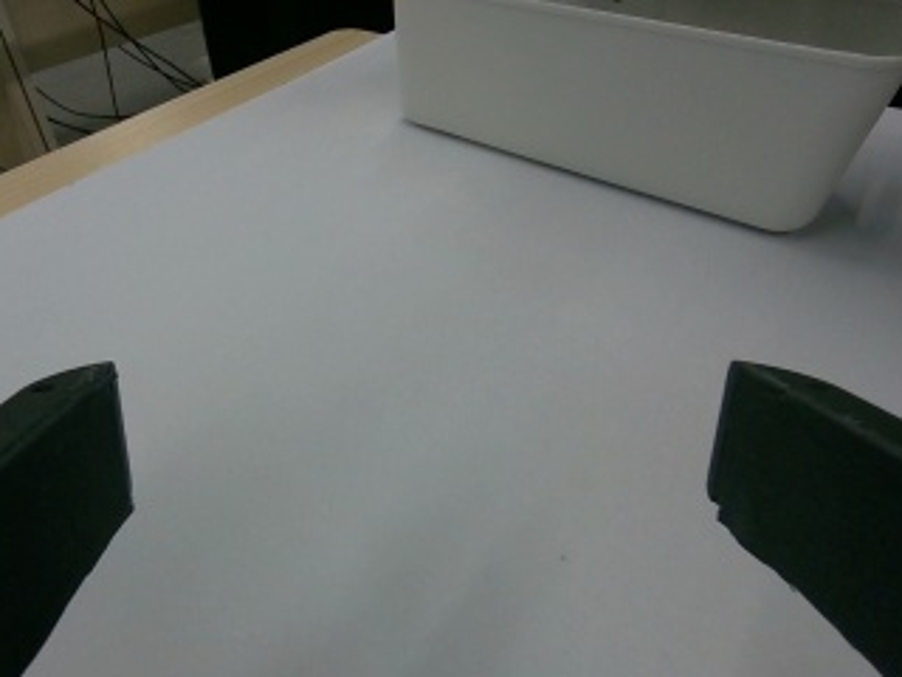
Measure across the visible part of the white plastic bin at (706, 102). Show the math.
Actual span ≈ 26.0 cm
Edges: (404, 115), (878, 115)
Apparent span = 878 - 404 = 474 px
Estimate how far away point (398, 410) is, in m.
0.249
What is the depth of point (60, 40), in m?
1.494
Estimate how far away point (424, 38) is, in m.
0.382
